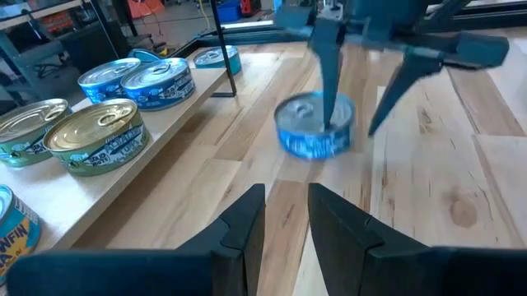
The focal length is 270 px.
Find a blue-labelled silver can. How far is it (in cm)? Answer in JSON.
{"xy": [311, 142], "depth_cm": 26.1}
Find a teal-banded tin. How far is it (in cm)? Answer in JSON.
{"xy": [97, 138], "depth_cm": 22.8}
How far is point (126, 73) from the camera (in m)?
0.345
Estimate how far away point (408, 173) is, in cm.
23.8
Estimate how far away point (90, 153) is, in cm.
22.6
